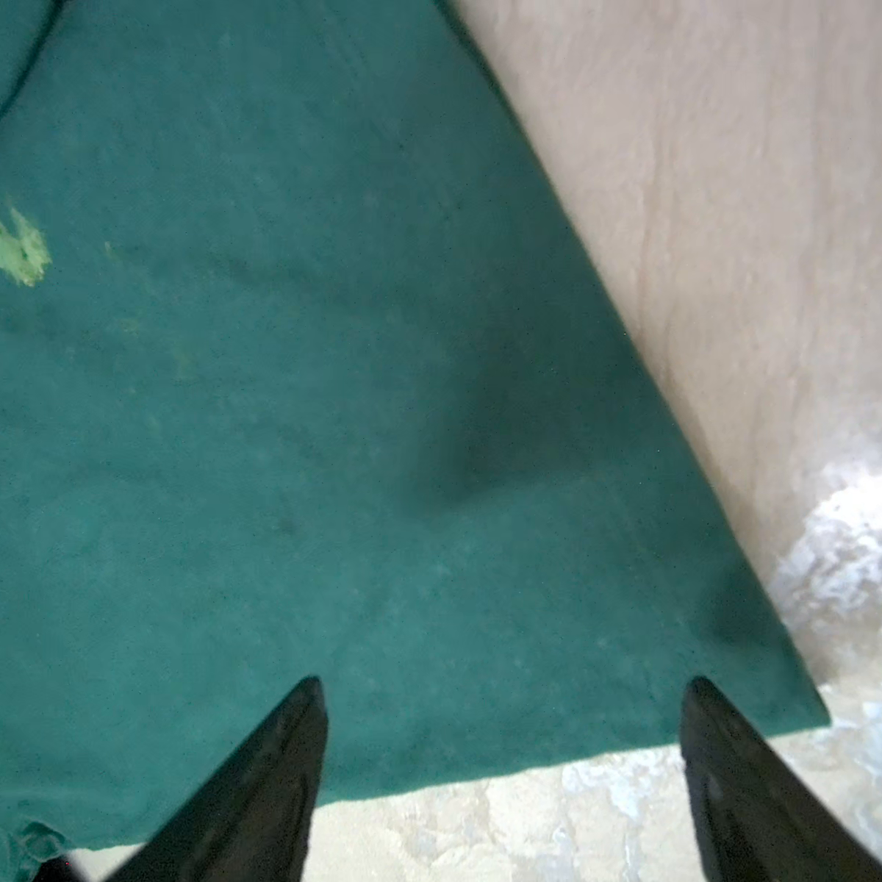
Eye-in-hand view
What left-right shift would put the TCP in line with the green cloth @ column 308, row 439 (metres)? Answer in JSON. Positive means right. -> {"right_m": -0.049}
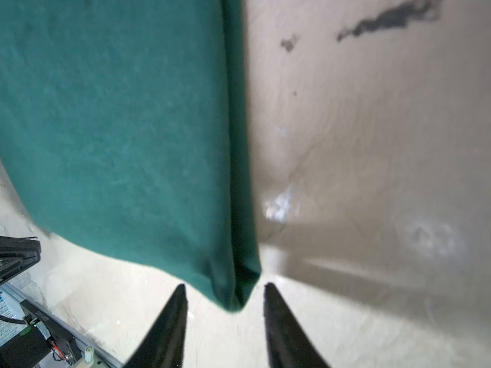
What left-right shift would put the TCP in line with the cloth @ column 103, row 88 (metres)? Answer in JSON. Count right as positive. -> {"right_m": -0.049}
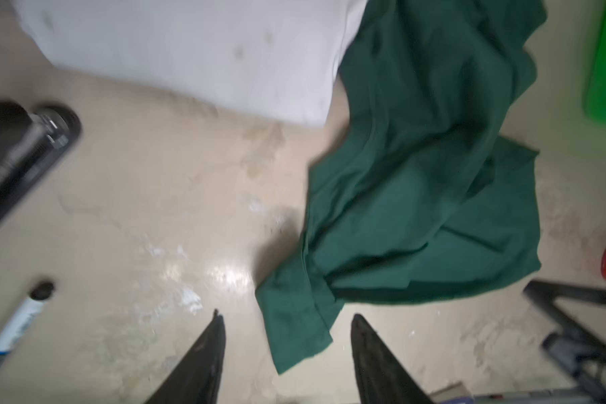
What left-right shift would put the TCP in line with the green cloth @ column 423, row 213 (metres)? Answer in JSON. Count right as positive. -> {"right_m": 0.169}
